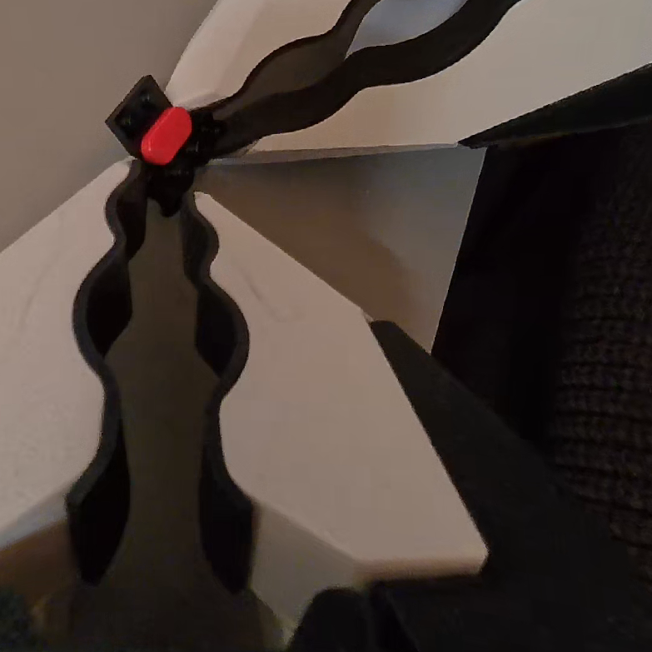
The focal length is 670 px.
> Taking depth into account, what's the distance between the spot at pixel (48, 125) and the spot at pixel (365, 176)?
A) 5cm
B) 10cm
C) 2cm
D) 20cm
B) 10cm
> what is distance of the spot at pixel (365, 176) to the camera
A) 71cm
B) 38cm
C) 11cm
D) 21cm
D) 21cm
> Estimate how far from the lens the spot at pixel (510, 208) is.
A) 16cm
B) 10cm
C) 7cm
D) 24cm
D) 24cm
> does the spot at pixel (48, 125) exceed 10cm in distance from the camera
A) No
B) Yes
B) Yes
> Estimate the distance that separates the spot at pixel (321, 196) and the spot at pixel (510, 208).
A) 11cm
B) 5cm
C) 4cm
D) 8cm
D) 8cm
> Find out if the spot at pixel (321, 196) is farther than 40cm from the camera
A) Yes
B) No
B) No
